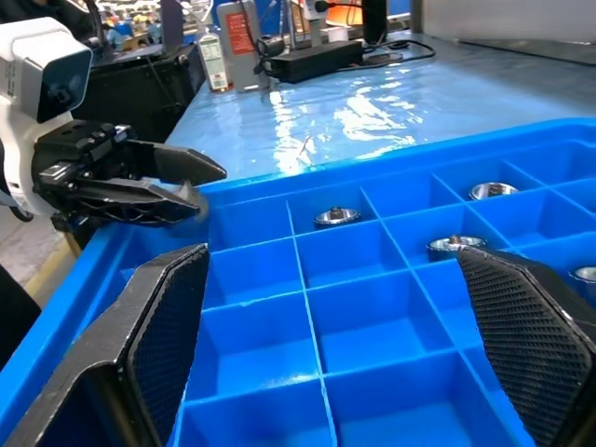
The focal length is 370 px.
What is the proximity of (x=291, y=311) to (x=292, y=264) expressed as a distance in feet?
0.136

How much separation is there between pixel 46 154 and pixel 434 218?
0.236 m

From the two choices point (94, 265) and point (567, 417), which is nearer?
point (567, 417)

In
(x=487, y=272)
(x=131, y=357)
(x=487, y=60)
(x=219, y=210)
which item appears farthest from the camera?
(x=487, y=60)

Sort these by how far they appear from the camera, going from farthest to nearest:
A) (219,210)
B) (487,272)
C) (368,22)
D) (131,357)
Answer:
(368,22) → (219,210) → (487,272) → (131,357)

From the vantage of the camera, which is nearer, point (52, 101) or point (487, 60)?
point (52, 101)

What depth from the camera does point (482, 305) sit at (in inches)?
3.60

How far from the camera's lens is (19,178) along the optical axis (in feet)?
0.696

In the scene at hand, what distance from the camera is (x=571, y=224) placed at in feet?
0.685

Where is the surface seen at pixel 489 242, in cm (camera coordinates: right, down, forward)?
(11.2, 1.1, 20.3)

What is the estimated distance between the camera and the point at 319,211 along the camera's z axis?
10.08 inches

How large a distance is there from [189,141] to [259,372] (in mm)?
460

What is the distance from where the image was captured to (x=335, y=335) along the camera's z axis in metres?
0.196

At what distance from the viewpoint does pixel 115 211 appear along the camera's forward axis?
21.1 centimetres

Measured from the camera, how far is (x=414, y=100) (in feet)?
1.863

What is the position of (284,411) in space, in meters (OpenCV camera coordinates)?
(-0.002, 0.076, 0.147)

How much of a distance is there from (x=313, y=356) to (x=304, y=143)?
339mm

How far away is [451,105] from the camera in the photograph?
20.53 inches

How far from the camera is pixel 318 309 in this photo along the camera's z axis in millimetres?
190

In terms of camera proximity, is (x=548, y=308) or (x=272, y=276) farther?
(x=272, y=276)

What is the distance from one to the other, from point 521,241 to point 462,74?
54.9cm

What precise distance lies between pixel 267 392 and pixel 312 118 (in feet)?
1.593

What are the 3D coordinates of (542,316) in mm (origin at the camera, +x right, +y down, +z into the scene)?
(50, 18, 70)
